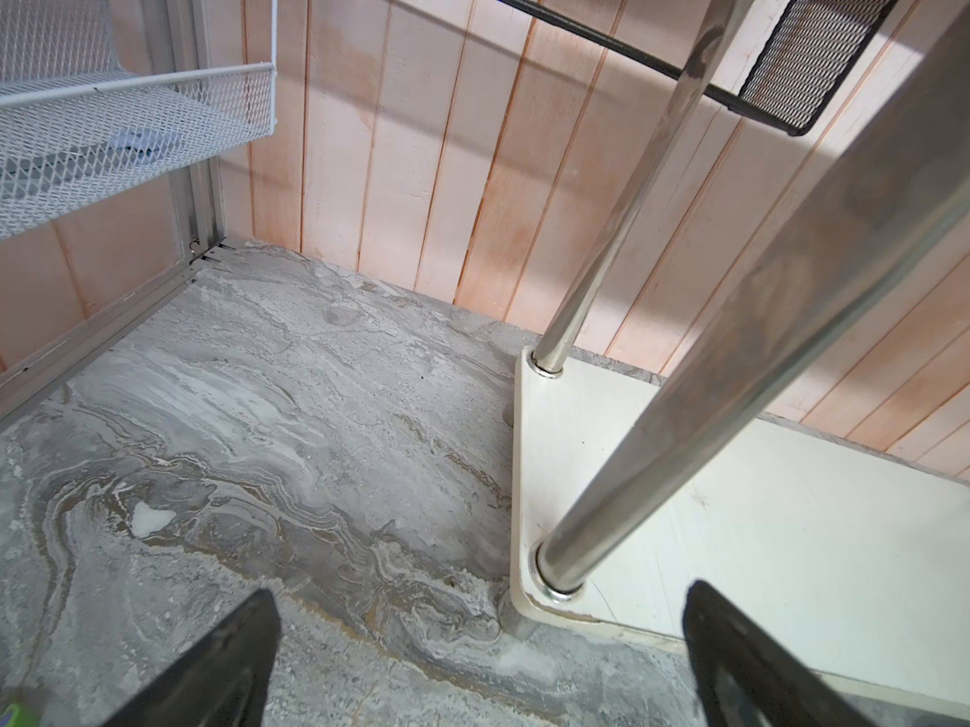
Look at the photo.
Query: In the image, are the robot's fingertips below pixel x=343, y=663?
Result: No.
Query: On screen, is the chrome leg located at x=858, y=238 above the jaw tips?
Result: Yes.
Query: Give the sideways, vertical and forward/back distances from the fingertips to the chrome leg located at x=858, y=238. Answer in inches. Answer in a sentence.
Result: In the tool frame, the chrome leg located at x=858, y=238 is offset from the fingertips by 3.4 inches right, 2.8 inches up and 1.4 inches forward.
